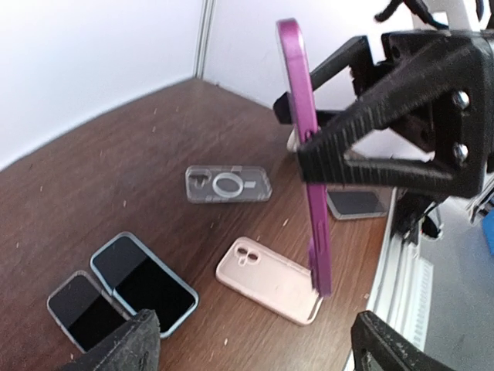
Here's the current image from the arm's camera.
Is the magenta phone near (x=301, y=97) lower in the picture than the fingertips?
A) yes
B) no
B) no
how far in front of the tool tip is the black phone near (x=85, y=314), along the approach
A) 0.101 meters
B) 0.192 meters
A) 0.101 meters
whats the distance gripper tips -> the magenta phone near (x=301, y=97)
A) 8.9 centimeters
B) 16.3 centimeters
A) 8.9 centimeters
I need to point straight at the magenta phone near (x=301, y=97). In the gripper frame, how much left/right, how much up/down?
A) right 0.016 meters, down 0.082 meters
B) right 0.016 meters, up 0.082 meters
B) right 0.016 meters, up 0.082 meters
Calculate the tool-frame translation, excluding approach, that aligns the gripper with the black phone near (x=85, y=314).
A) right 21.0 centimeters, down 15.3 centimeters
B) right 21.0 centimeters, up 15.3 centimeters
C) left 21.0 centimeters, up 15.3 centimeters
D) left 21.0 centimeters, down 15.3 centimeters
D) left 21.0 centimeters, down 15.3 centimeters
